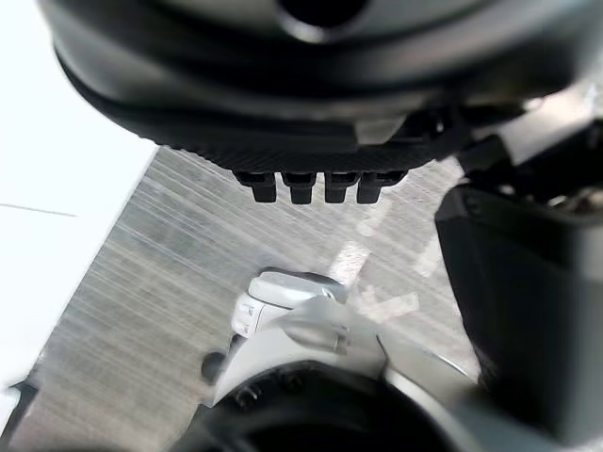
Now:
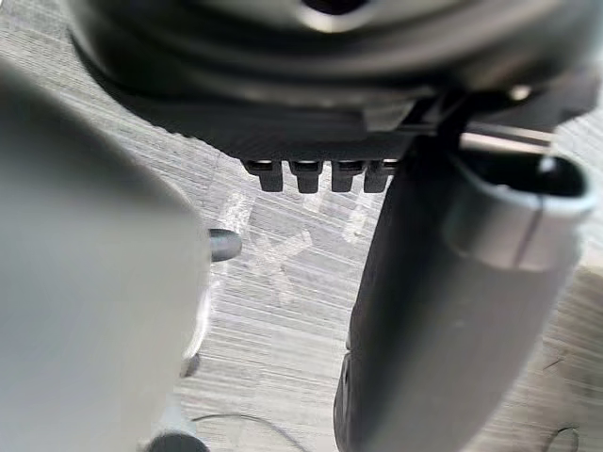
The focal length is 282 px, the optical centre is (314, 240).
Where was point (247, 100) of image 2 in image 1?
on the gripper
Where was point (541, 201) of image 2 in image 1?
moved
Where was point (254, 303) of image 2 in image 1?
hidden
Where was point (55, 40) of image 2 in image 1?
hidden
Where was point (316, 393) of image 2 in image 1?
out of view
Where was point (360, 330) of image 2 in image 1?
on the gripper
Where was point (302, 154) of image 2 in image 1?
on the gripper
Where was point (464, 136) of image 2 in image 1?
moved
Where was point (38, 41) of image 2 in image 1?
hidden
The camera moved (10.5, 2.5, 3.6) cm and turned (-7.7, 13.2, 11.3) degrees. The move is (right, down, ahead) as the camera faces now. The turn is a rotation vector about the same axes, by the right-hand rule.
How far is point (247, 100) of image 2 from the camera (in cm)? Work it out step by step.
Match in image 1: it moves with the camera, so can't triangulate
Estimated depth ~ 4.6 cm
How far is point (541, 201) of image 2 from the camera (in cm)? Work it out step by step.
Match in image 1: it moved, so can't triangulate
Estimated depth ~ 4.4 cm
